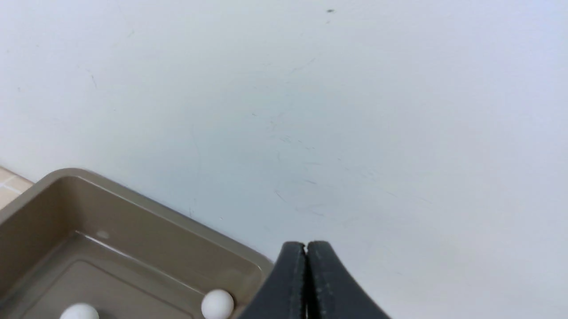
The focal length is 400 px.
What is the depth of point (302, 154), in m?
0.372
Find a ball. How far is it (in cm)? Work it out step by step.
Location: (218, 304)
Edges: (201, 304), (234, 304)
Span in pixels = 234 - 201 = 33 px
True span ≈ 3.9 cm
Distance = focal length × true span / span in pixels = 400 × 3.9 / 33 = 47.3 cm
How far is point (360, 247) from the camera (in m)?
0.430
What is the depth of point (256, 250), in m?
0.497
